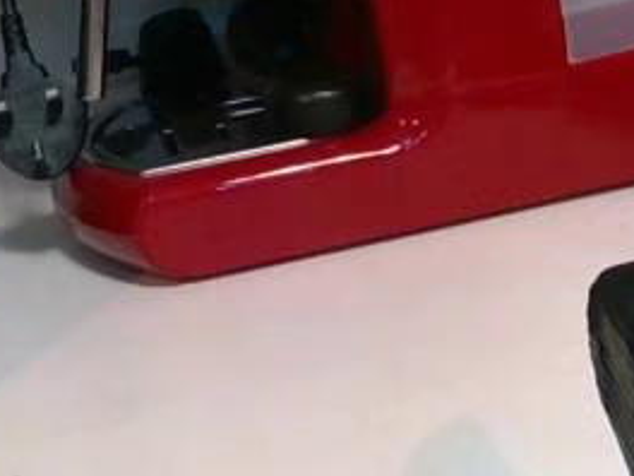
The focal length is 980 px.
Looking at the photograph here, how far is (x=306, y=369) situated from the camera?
11.47 inches

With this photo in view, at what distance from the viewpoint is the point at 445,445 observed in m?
0.238

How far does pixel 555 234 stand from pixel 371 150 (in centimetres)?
7.2

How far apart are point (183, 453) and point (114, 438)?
0.024 metres

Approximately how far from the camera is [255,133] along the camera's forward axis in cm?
40.4

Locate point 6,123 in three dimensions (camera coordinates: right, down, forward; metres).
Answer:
(-0.128, -0.046, 0.389)

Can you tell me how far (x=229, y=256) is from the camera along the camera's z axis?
1.218ft

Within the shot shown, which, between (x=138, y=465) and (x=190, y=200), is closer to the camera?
(x=138, y=465)

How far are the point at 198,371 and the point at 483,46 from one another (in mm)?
162

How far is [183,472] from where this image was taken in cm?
24.6

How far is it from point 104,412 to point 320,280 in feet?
0.335

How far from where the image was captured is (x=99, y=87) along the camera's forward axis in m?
0.366

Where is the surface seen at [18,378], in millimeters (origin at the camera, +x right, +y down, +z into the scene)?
(-99, 47, 315)

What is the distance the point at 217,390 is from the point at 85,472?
1.92 inches

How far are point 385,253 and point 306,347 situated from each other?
7.3 cm

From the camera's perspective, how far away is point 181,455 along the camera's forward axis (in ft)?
0.833

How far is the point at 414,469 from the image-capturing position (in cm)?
23.2

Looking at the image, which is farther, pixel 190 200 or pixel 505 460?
pixel 190 200

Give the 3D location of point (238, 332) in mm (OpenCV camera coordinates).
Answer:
(-26, 31, 324)

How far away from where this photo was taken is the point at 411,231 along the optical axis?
0.384 metres
